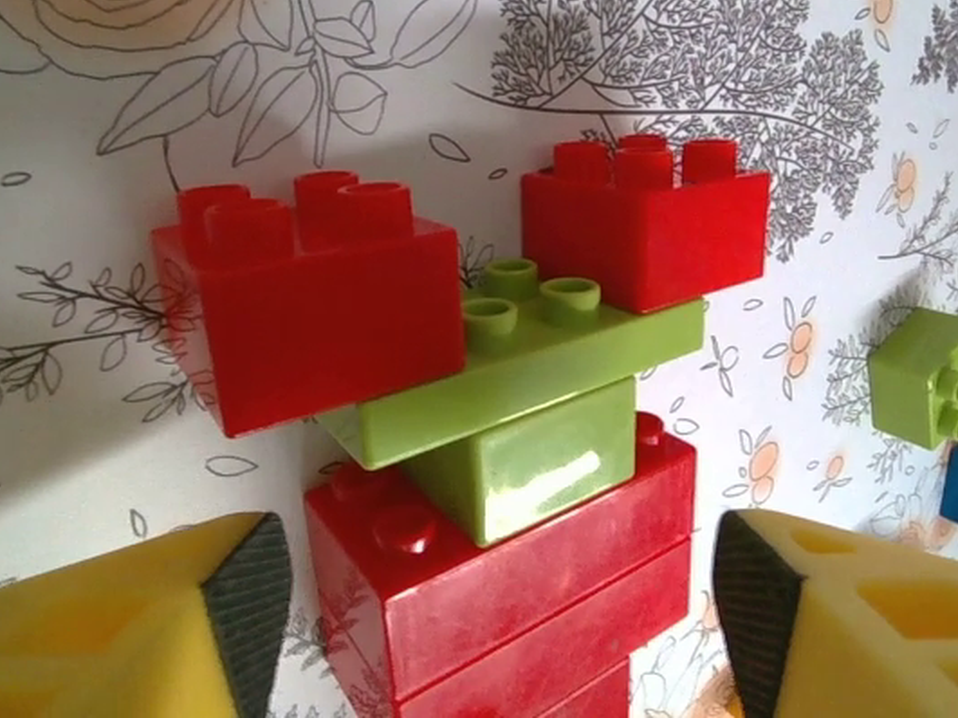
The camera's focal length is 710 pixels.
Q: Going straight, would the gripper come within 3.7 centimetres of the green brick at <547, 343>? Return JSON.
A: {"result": true}
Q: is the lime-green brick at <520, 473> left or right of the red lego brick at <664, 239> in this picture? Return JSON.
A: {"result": "left"}
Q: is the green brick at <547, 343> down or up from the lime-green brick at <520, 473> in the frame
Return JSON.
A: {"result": "up"}
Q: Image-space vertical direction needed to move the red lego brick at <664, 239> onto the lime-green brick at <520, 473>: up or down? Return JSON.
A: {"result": "down"}
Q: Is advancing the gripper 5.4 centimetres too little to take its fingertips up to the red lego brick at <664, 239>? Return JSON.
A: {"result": false}
